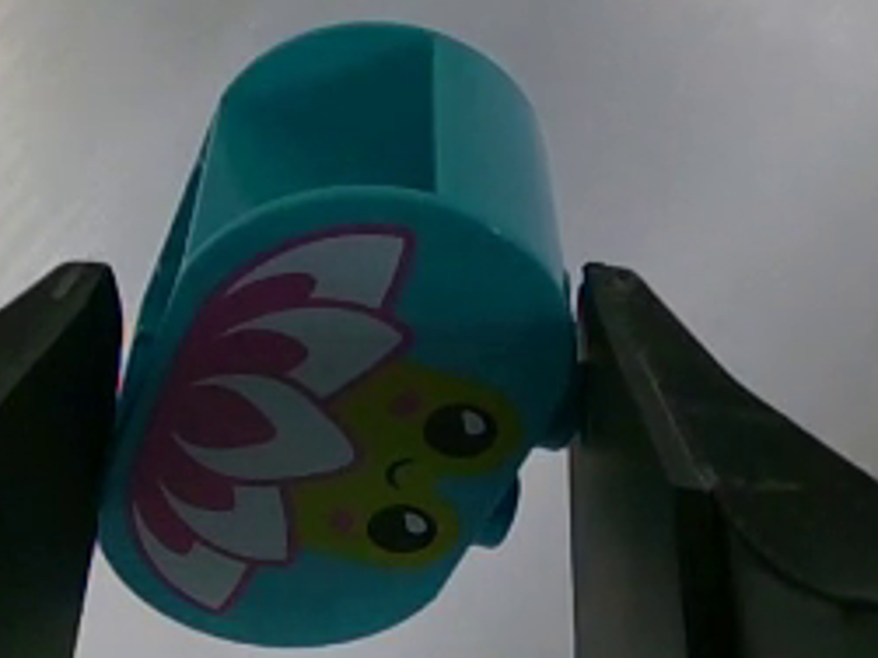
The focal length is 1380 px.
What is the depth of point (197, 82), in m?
0.241
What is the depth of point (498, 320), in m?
0.124
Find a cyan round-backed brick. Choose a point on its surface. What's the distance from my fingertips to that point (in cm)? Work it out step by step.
Where the fingertips would meet: pixel (311, 306), depth ≈ 14.9 cm
Cyan round-backed brick: pixel (341, 386), depth ≈ 12.7 cm
Forward = object depth − fingertip depth = 12.7 − 14.9 = -2.2 cm
Right of the fingertips ≈ 0.4 cm
Down from the fingertips ≈ 0.5 cm
Straight-line distance = √(forward² + right² + down²) = √((-2.2)² + 0.4² + 0.5²) = 2.3 cm
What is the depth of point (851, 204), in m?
0.268
